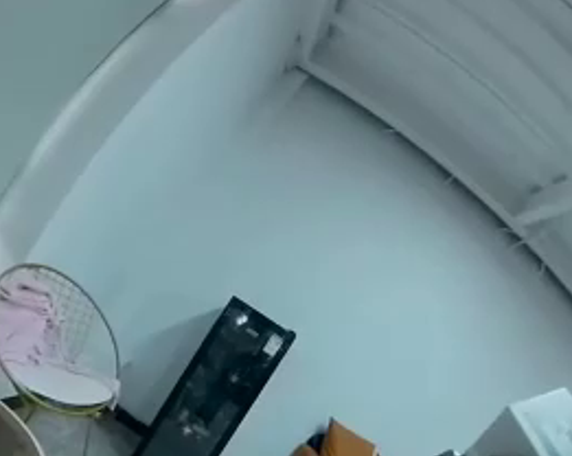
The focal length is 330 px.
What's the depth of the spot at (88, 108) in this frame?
1122 mm
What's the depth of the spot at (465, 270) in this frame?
2399 mm
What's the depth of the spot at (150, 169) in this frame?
1522 mm
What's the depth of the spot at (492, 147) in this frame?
2378 mm
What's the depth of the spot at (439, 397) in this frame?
2055 mm
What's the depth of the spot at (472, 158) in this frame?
2554 mm
